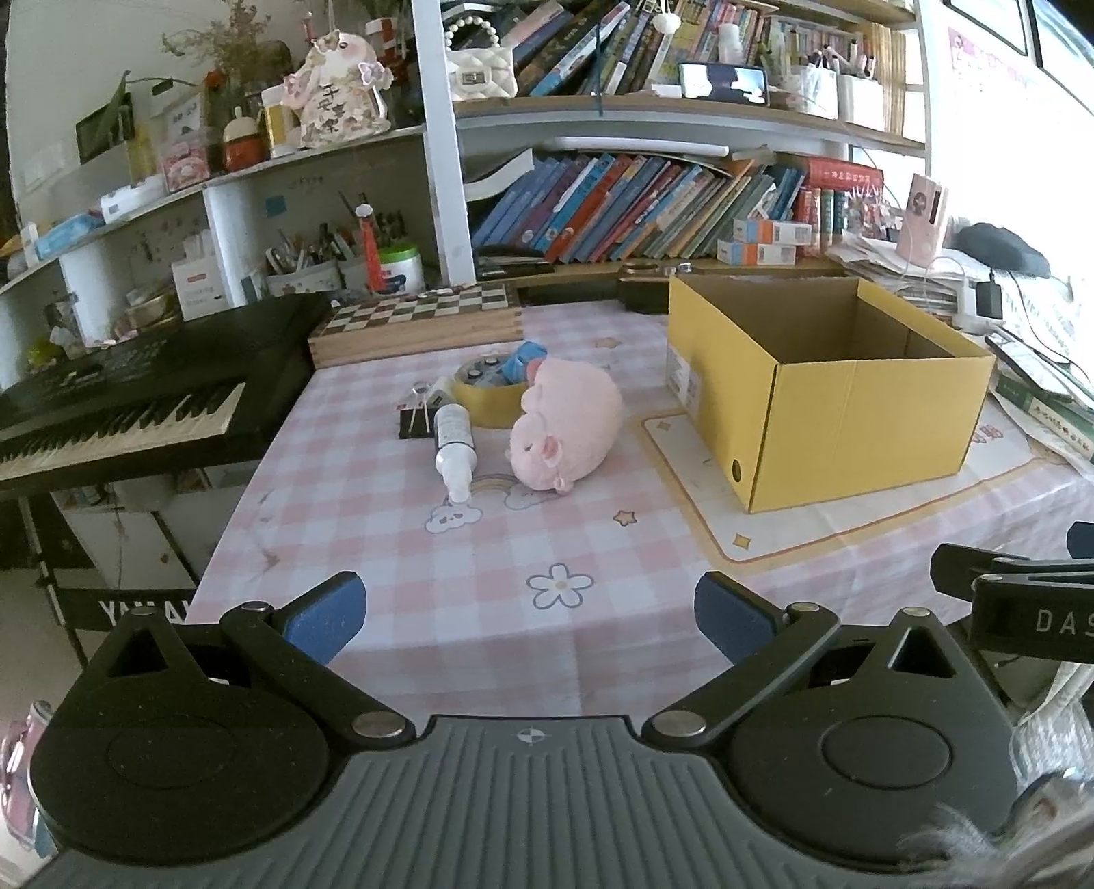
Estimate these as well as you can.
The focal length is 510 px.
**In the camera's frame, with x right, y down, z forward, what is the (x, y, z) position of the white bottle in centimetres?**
(-5.8, -1.0, 39.9)

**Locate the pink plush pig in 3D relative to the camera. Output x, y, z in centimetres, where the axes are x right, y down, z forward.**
(2.5, -1.6, 36.2)

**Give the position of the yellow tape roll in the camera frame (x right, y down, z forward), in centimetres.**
(-3.7, -4.9, 45.6)

